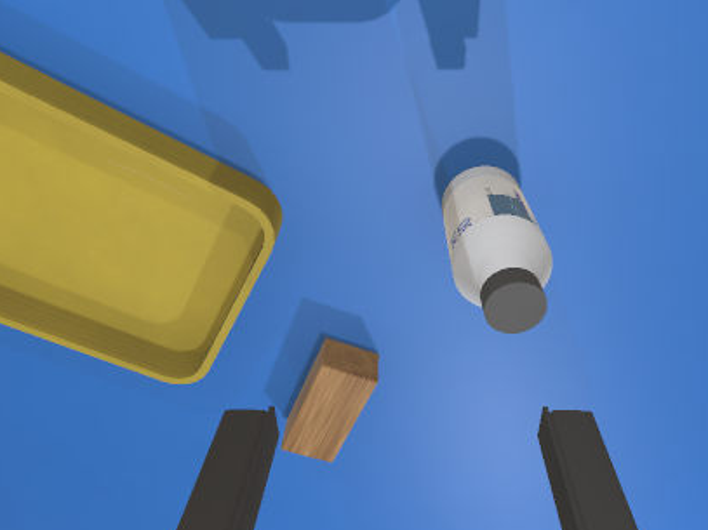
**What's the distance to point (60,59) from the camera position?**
314 mm, roughly.

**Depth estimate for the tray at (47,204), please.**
359 mm, roughly.

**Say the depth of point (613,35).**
Maybe 281 mm.

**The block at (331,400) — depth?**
Roughly 397 mm.

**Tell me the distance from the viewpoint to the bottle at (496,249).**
I'd estimate 254 mm.

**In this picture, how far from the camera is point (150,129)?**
Approximately 328 mm.

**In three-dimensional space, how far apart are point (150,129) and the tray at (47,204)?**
89 mm or so.

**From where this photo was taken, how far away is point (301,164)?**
Roughly 335 mm.

